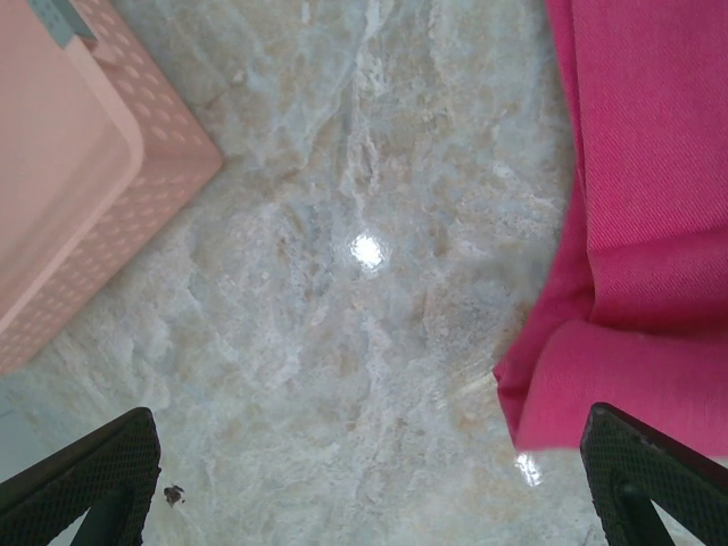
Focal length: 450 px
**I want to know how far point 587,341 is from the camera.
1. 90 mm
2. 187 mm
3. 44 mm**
2.

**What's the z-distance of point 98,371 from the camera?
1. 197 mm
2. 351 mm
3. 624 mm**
2.

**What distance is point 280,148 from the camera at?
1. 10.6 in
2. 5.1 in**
1.

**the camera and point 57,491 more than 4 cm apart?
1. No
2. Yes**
2.

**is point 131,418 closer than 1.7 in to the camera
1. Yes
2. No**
2.

